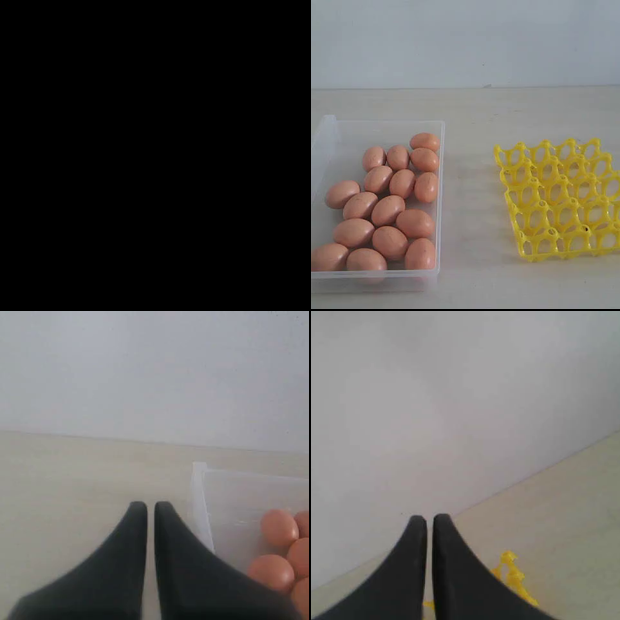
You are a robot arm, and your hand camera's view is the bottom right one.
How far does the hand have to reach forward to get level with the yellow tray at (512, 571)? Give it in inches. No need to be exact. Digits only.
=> 8
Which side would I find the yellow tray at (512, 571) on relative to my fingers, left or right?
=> right
